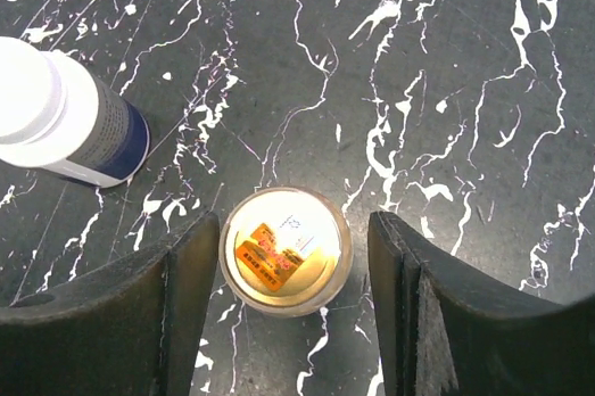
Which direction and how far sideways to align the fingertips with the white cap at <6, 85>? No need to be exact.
0.10 meters left, roughly.
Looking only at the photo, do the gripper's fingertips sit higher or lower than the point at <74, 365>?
The gripper's fingertips are higher in the photo.
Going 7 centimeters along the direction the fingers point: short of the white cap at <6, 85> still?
no
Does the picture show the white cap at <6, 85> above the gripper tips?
Yes.
